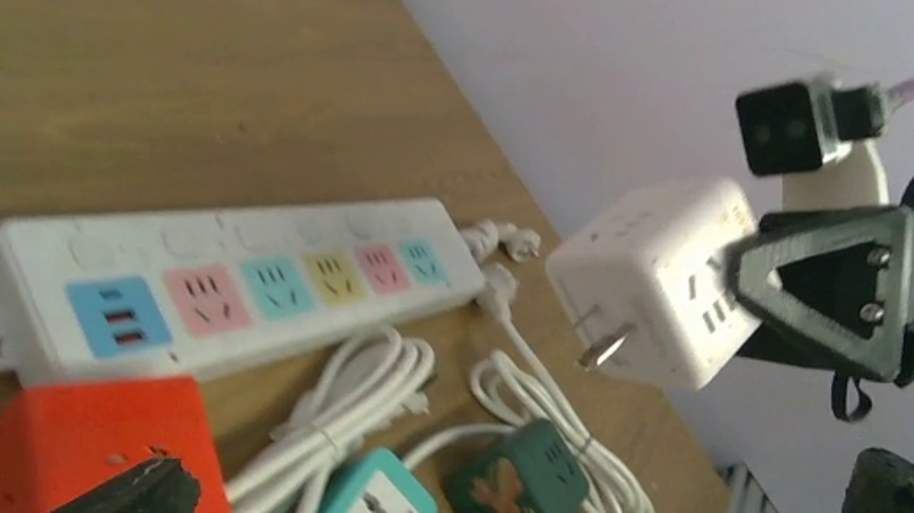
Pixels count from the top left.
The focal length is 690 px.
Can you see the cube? Yes
